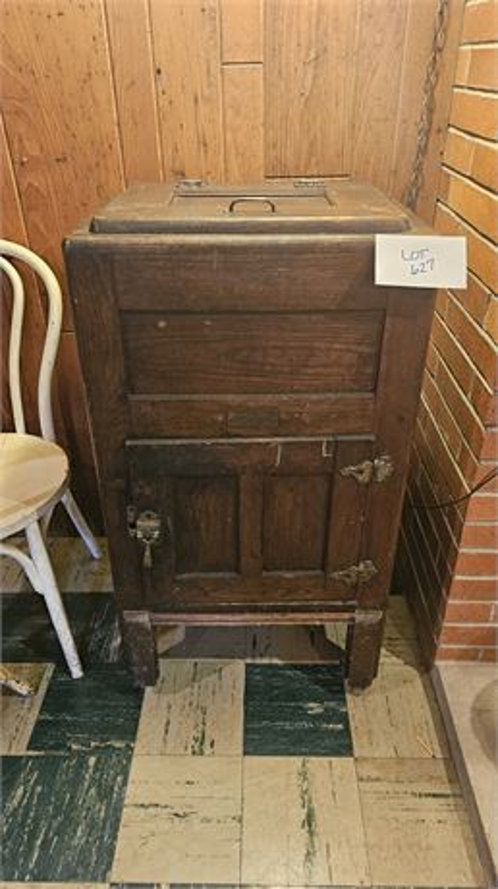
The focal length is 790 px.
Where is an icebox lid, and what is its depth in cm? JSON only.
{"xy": [253, 209], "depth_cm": 126.8}
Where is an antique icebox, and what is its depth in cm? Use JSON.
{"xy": [248, 404], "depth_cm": 130.2}
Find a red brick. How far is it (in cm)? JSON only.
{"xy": [460, 408], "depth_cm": 150.4}
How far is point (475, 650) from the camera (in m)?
1.64
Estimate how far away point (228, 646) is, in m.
1.77
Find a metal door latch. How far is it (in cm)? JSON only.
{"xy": [145, 532], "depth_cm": 139.1}
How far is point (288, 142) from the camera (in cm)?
159.0
